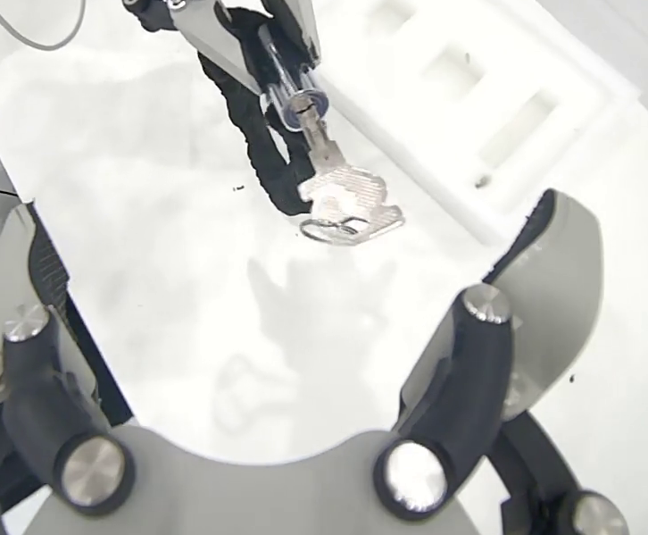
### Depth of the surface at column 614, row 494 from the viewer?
0.433 metres

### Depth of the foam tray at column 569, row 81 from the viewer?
0.419 metres

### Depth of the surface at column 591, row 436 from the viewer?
0.435 metres

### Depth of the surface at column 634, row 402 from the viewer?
0.436 metres

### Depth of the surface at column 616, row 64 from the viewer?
1.055 metres

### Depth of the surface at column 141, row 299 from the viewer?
0.434 metres

